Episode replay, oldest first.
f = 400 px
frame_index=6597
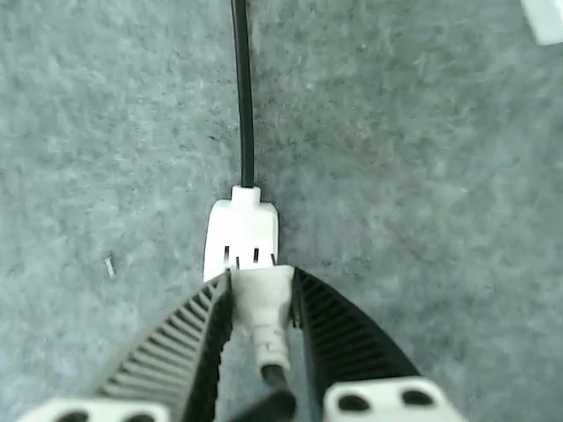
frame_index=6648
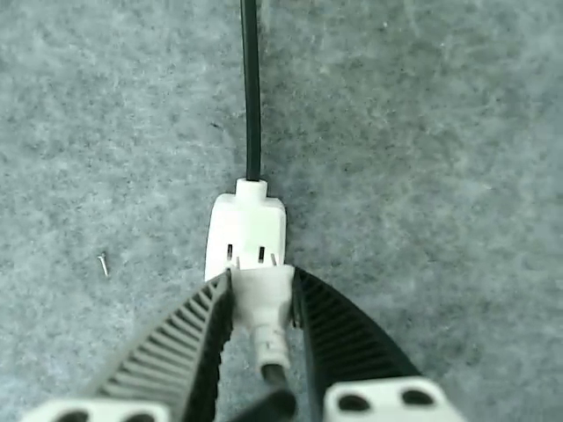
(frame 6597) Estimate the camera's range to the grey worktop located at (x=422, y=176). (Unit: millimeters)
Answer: 179 mm
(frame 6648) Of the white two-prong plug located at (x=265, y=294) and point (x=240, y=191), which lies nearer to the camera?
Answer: The white two-prong plug located at (x=265, y=294)
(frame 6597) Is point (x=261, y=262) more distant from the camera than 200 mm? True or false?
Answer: False
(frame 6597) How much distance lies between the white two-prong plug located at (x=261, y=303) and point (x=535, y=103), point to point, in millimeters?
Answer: 149 mm
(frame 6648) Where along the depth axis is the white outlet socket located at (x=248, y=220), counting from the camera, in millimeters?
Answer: 148 mm
